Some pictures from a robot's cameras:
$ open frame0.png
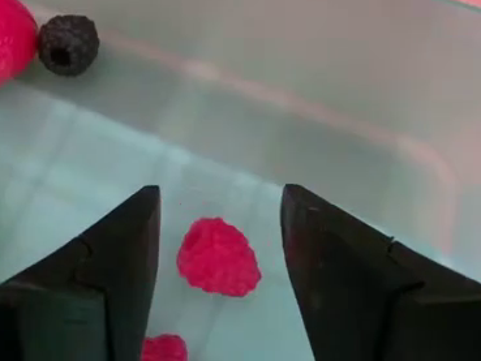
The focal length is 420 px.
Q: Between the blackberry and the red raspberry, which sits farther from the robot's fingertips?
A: The blackberry
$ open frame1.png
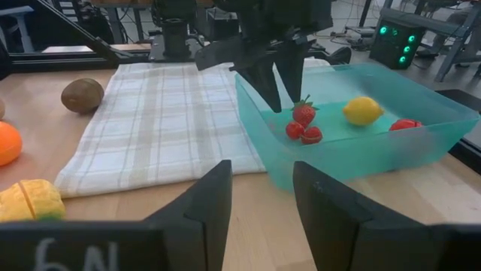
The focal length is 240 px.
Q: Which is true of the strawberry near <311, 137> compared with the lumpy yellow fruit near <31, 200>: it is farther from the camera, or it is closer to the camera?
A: Farther
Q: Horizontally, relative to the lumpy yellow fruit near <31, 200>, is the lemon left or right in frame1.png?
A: Right
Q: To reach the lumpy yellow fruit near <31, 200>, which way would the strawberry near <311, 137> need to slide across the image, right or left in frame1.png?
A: Left
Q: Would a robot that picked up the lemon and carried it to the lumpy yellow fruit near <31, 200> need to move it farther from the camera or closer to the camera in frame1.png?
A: Closer
